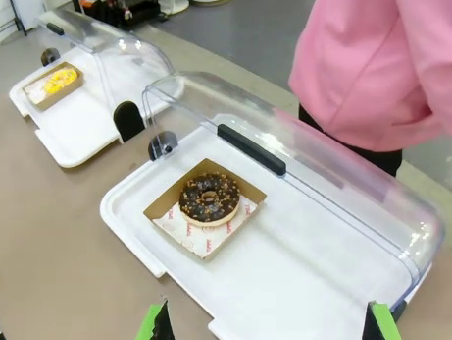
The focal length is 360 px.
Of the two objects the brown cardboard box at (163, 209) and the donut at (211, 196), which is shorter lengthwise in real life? the donut
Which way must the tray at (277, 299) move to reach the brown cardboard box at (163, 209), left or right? left
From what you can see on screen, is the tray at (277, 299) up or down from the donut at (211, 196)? down
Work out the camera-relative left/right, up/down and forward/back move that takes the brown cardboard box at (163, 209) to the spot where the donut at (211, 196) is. right by 7.6 centimetres, up by 2.1 centimetres and back by 0.1 centimetres
